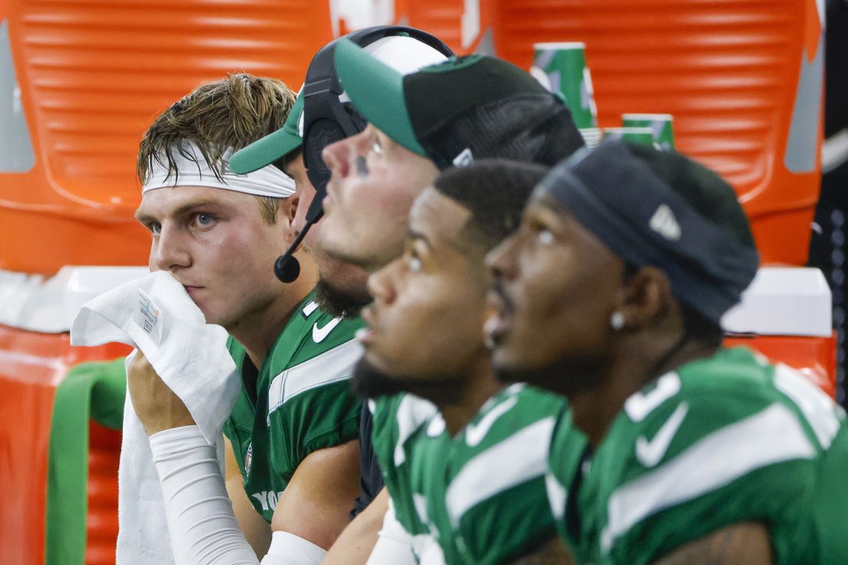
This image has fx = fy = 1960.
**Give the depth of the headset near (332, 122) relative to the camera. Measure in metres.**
Roughly 1.99 m from the viewpoint.

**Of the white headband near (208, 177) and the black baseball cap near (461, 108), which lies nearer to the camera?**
the black baseball cap

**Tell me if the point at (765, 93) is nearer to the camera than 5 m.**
yep

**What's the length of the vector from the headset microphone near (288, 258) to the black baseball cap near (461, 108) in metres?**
It's about 0.47 m.

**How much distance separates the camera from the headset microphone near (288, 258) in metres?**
Approximately 2.11 m.

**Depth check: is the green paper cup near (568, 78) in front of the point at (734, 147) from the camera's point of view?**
yep

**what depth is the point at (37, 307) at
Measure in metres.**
Looks like 2.98 m.

